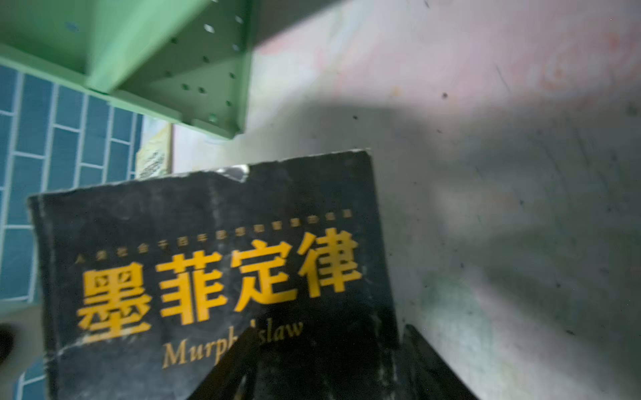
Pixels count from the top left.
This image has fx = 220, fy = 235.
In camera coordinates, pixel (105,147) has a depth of 19.7 inches.
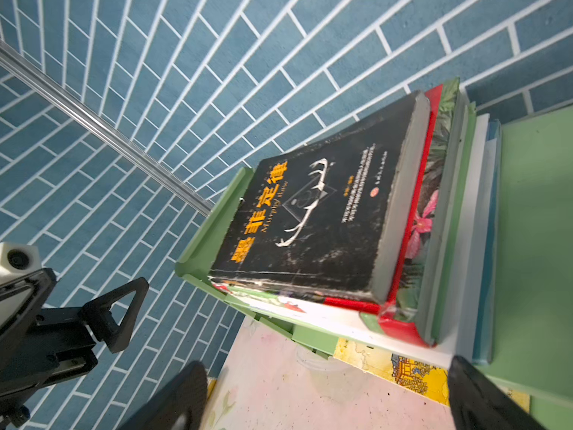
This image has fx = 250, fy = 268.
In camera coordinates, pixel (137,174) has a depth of 32.3 inches.
